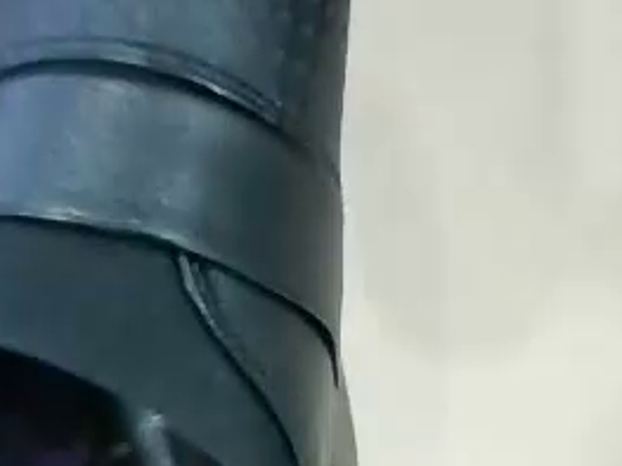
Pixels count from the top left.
<question>Please tell me whether the spot at 60,448 or the held shoe located at 150,88 is farther from the camera. Reply in plain English.</question>
<answer>the spot at 60,448</answer>
<question>Please tell me whether the spot at 438,34 or the spot at 157,360 is farther from the camera. Reply in plain English.</question>
<answer>the spot at 438,34</answer>
<question>Please tell me whether the spot at 206,318 or the spot at 424,171 is farther from the camera. Reply in plain English.</question>
<answer>the spot at 424,171</answer>
<question>Depth reading at the spot at 131,256? Reply in plain English.</question>
<answer>0.10 metres.</answer>
<question>What's the distance to the spot at 143,292 from the camera position? Reply in plain English.</question>
<answer>It's 0.10 metres away.</answer>
<question>Between the spot at 131,256 and the held shoe located at 150,88, what's the distance? Reply in plain English.</question>
<answer>Around 0.02 metres, point to point.</answer>
